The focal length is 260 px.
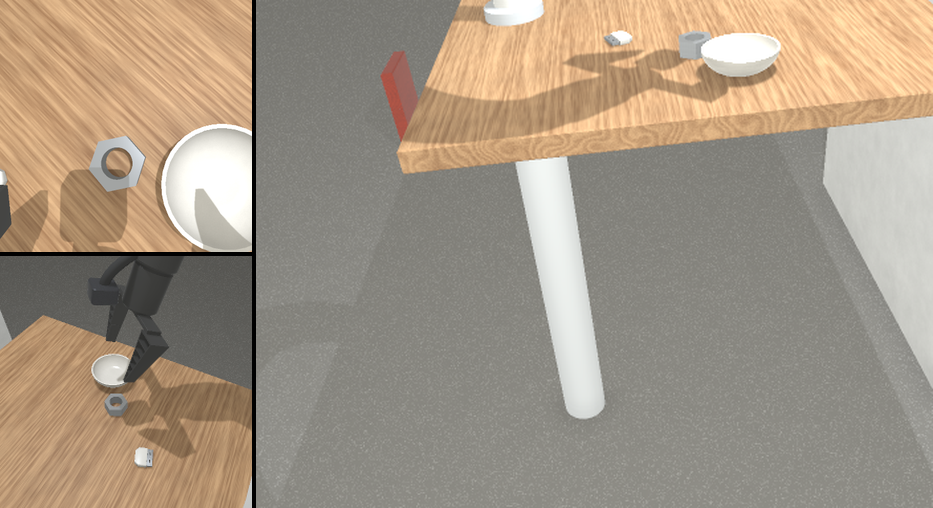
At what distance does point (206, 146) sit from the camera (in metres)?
0.207

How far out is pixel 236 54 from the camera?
0.714 ft

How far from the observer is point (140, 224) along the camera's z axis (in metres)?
0.214

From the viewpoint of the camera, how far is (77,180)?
223 millimetres

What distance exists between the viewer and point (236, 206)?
0.665ft

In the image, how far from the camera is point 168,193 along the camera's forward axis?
0.195 m

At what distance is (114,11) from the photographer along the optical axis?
235mm

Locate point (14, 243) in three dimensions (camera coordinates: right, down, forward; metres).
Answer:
(-0.091, 0.096, 0.224)

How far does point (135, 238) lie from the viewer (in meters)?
0.213

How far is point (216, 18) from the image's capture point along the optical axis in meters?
0.223
